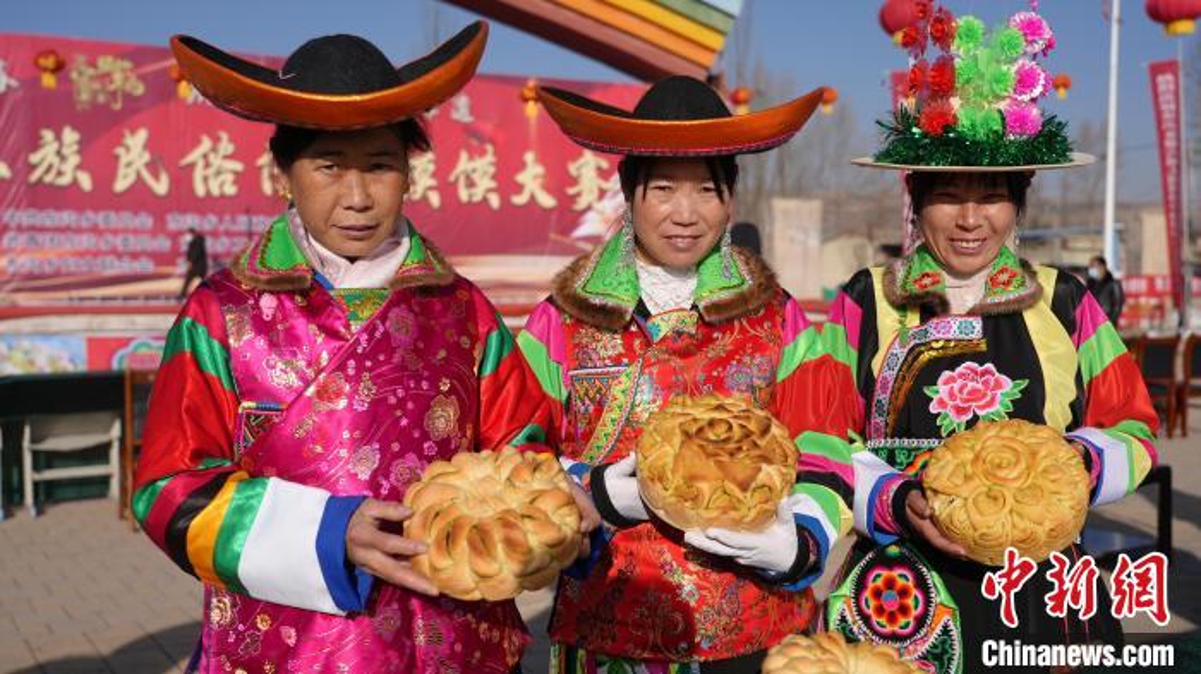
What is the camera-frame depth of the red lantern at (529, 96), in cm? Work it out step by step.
Edges: (527, 78), (531, 119)
True span across the line of sight ≈ 37.2 cm
Span in pixels = √((531 - 527)² + (119 - 78)²) = 41 px
Focal length ≈ 1120 px
Distance from the camera = focal length · true span / span in pixels = 1120 · 37.2 / 41 = 1016.2 cm
